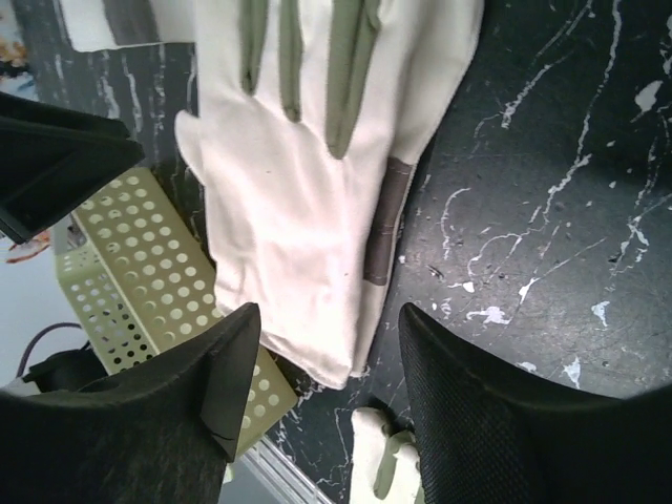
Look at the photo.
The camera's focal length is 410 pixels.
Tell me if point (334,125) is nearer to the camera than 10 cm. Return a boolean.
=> False
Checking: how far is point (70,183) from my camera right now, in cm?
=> 23.7 cm
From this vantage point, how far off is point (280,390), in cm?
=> 35.5 cm
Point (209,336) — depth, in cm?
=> 10.6 cm
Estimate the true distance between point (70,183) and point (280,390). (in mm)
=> 224 mm
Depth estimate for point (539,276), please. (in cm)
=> 18.1 cm
